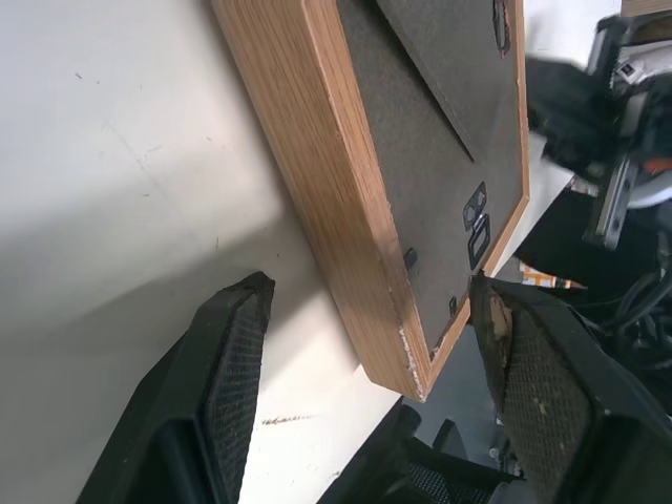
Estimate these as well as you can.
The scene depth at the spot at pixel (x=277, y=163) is four inches.
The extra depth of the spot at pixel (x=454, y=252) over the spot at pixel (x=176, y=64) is two inches.
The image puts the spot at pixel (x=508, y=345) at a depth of three inches.
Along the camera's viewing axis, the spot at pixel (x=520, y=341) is three inches out.
